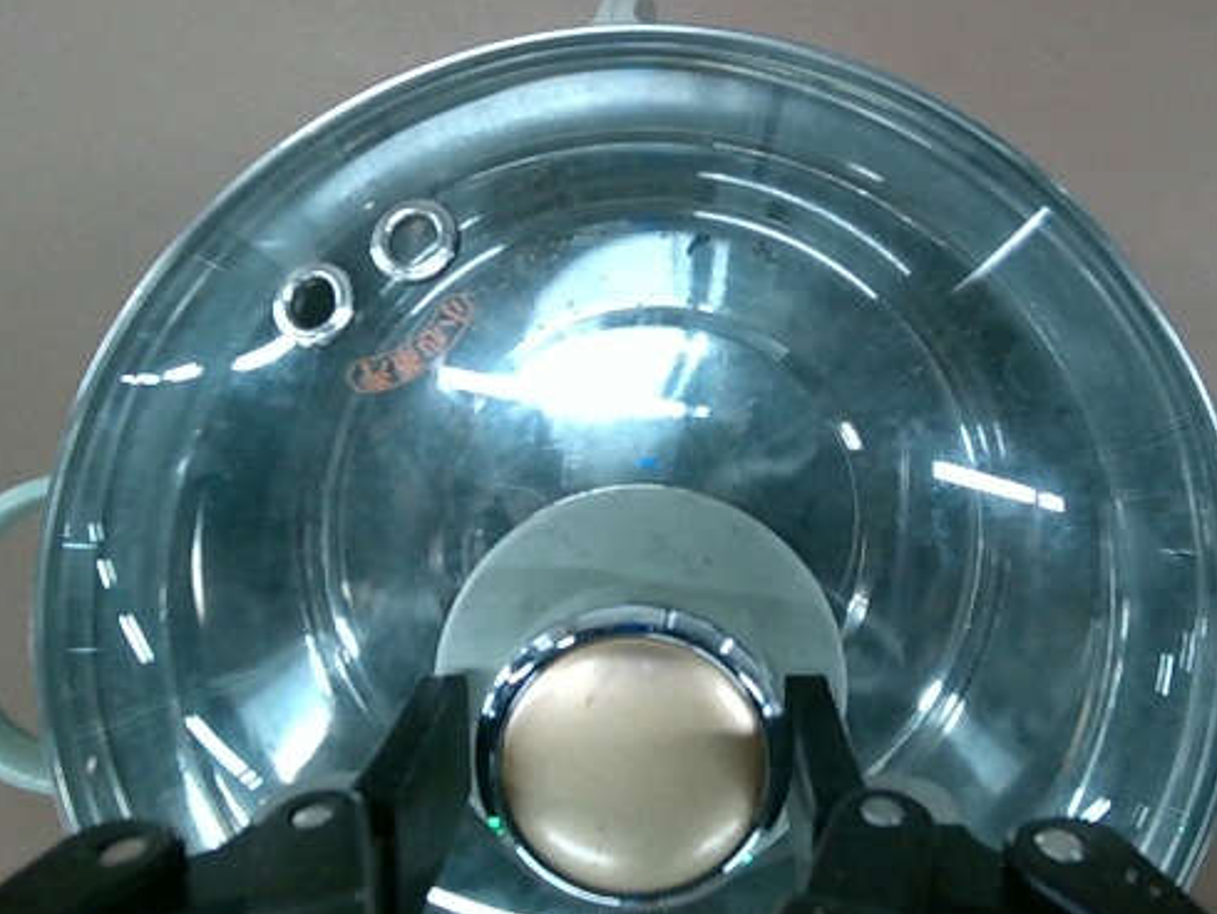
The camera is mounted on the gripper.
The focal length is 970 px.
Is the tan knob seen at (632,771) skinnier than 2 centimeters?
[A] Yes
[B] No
B
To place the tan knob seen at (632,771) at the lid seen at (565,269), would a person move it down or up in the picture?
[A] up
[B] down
A
